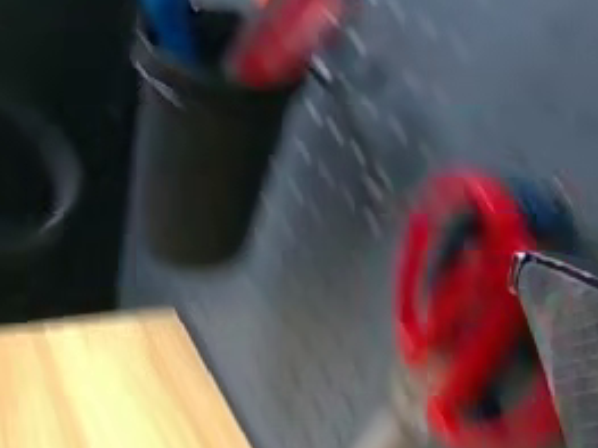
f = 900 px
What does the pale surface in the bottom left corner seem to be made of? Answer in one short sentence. It seems to be made of light-coloured wood.
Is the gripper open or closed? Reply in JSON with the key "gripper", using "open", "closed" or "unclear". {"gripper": "unclear"}
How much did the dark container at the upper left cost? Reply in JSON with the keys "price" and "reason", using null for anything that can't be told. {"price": null, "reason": "The photo doesn't show what the container cost."}
Could you check if the spot at [226, 371] is closer to the camera than 300 mm? Answer yes or no. No.
